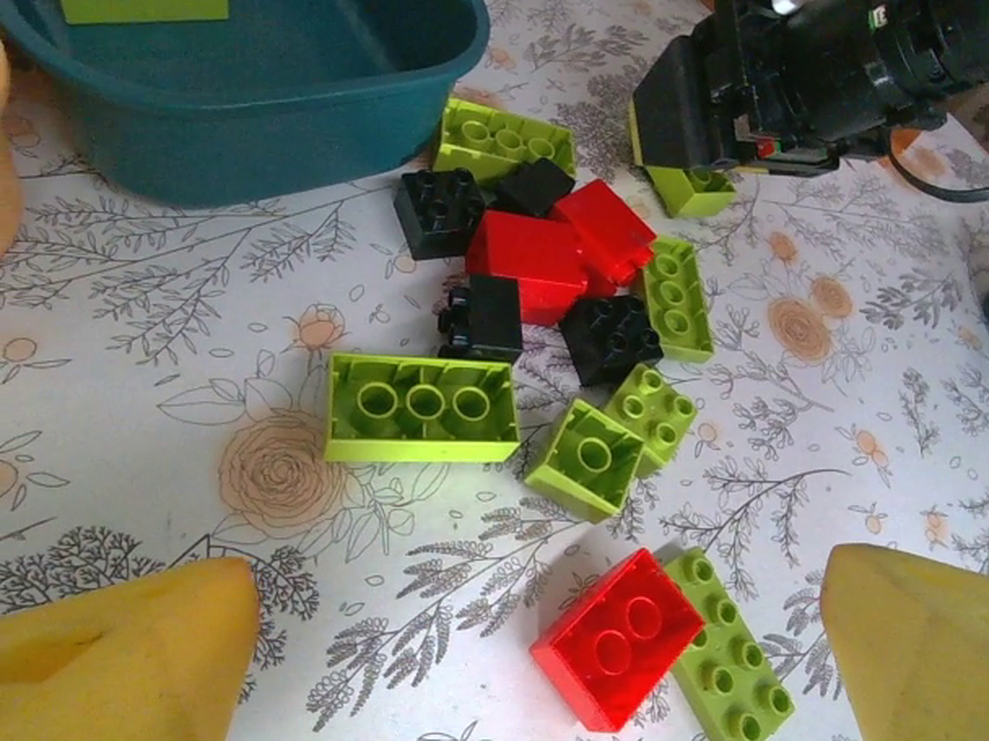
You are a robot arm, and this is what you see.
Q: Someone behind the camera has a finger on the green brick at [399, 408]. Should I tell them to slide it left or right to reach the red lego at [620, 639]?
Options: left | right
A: right
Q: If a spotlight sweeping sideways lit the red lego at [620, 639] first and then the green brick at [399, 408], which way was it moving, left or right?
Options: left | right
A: left
